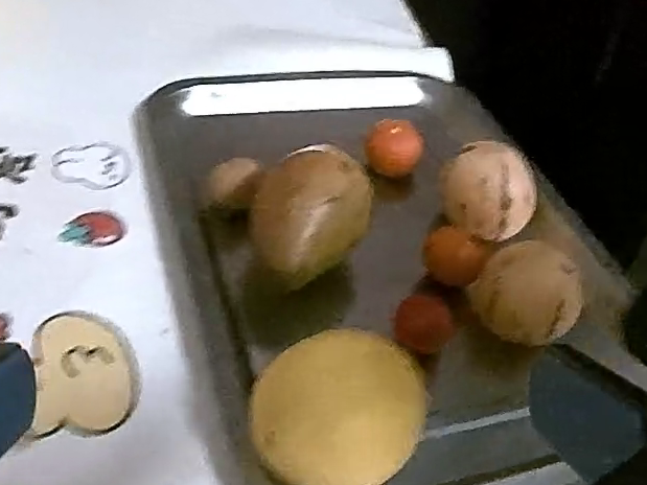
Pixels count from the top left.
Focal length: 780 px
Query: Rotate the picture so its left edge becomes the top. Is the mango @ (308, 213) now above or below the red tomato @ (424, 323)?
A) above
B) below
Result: A
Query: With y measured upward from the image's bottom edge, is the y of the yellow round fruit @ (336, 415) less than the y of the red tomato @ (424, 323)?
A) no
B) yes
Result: B
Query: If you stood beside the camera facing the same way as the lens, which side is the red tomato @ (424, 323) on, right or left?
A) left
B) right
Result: B
